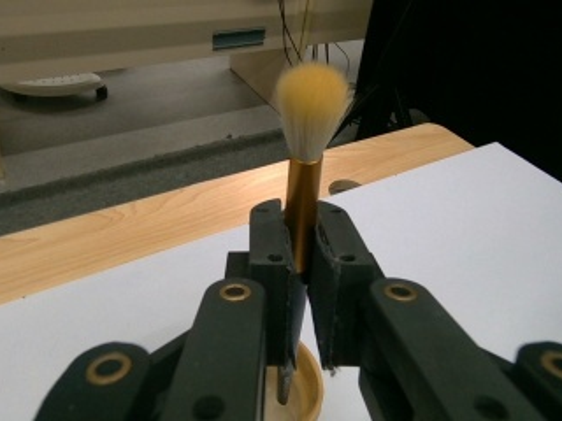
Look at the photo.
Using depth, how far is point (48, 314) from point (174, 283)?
97 mm

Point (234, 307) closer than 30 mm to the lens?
No

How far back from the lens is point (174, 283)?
314 mm

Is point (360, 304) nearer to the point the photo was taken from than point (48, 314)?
Yes

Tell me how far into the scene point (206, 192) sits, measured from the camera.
430 mm

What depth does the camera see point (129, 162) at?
1402 mm

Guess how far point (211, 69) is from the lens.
2059 mm

